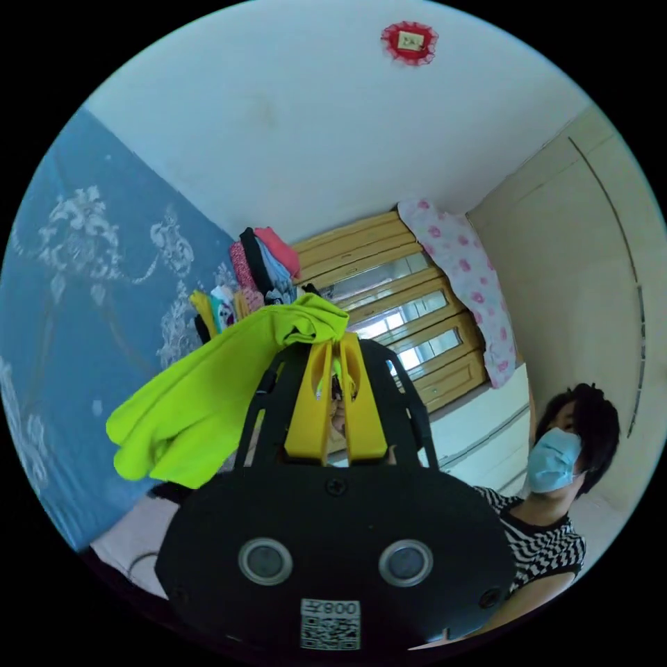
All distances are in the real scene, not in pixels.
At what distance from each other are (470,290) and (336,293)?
124.1 centimetres

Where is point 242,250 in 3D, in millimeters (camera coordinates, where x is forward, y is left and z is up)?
(1052, 583, 546)

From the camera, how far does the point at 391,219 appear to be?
1.605 meters

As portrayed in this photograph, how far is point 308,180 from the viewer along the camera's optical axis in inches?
37.54

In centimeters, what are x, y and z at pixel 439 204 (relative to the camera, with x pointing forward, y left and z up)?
(169.9, -115.8, 150.5)

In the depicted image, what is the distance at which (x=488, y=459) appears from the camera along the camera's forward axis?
1.513m

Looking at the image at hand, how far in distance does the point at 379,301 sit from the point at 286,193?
1114mm

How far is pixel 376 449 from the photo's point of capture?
0.062m

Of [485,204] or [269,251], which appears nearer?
[269,251]

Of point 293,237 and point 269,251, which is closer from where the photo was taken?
point 269,251

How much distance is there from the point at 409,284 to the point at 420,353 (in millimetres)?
623

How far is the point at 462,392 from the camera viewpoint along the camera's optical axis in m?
1.607

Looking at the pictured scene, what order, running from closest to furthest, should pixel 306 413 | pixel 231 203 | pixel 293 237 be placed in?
pixel 306 413, pixel 231 203, pixel 293 237

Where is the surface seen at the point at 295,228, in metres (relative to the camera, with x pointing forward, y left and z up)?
(1.420, 0.332, 0.899)

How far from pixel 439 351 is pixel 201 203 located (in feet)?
6.770

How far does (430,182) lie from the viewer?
4.130 ft

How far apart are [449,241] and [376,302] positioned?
967mm

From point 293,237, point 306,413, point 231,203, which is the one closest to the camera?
point 306,413

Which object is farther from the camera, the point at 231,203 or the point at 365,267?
the point at 365,267

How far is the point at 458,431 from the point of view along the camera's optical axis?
60.93 inches

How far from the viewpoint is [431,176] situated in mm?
1179

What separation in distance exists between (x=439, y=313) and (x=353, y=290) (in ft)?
2.689

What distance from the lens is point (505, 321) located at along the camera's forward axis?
4.956ft
